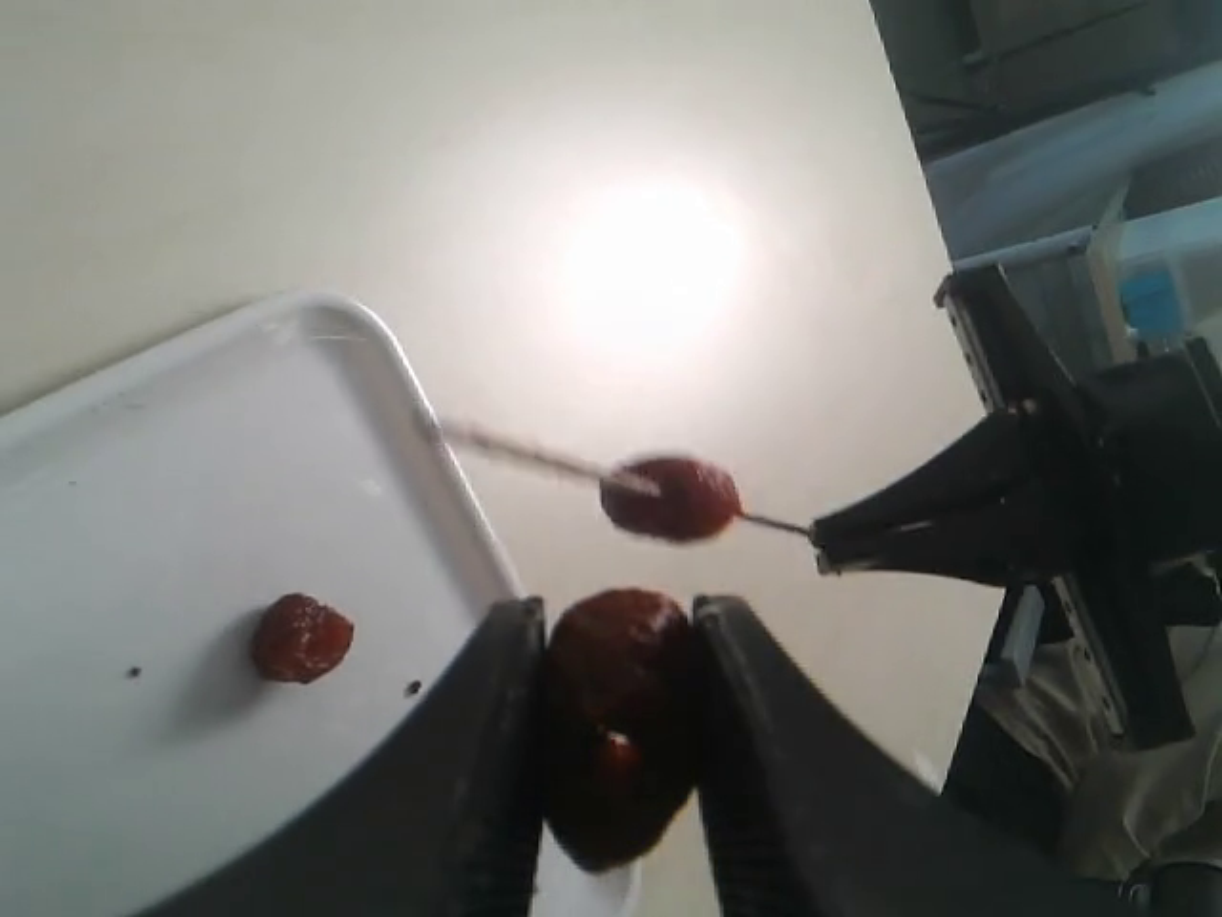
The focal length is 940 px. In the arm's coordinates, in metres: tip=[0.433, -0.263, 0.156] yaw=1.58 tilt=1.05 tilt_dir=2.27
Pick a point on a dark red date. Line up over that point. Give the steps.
Dark red date: pixel (615, 719)
Going straight down, the gripper lands at: (28, 651)
Error right in the image ≈ -0.017 m, ignoring height (the point only appears right of the landing spot because of the viewpoint)
Error up in the image ≈ -0.005 m
Image right, in the arm's axes = (cos(yaw), sin(yaw)) = (cos(1.58), sin(1.58)) = (-0.009, 1.000)
Image up, in the arm's axes = (-sin(yaw), cos(yaw)) = (-1.000, -0.009)
Move = error right × image right + error up × image up = -0.017 × (-0.009, 1.000) + (-0.005) × (-1.000, -0.009) = (0.005, -0.017) m
Target = tip + move = (0.433, -0.263) + (0.005, -0.017) = (0.438, -0.280) m
Length of the move = √(0.005² + (-0.017)²) = 0.018 m
Already lined up (within 0.02 m)? 0.018 < 0.02, so yes
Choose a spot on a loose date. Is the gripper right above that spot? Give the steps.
Loose date: pixel (304, 639)
Going straight down, the gripper lands at: (28, 651)
Error right in the image ≈ 0.060 m
Error up in the image ≈ 0.002 m
Image right, in the arm's axes = (cos(yaw), sin(yaw)) = (cos(1.58), sin(1.58)) = (-0.009, 1.000)
Image up, in the arm's axes = (-sin(yaw), cos(yaw)) = (-1.000, -0.009)
Move = error right × image right + error up × image up = 0.060 × (-0.009, 1.000) + 0.002 × (-1.000, -0.009) = (-0.003, 0.060) m
Target = tip + move = (0.433, -0.263) + (-0.003, 0.060) = (0.430, -0.203) m
Length of the move = √((-0.003)² + 0.060²) = 0.060 m
Lined up (within 0.02 m)? 0.060 ≥ 0.02, so no
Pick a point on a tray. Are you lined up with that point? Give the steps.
Tray: pixel (191, 495)
Going straight down, the gripper lands at: (28, 651)
Error right in the image ≈ 0.035 m
Error up in the image ≈ 0.040 m
Image right, in the arm's axes = (cos(yaw), sin(yaw)) = (cos(1.58), sin(1.58)) = (-0.009, 1.000)
Image up, in the arm's axes = (-sin(yaw), cos(yaw)) = (-1.000, -0.009)
Move = error right × image right + error up × image up = 0.035 × (-0.009, 1.000) + 0.040 × (-1.000, -0.009) = (-0.040, 0.035) m
Target = tip + move = (0.433, -0.263) + (-0.040, 0.035) = (0.393, -0.228) m
Length of the move = √((-0.040)² + 0.035²) = 0.053 m
Lined up (within 0.02 m)? 0.053 ≥ 0.02, so no
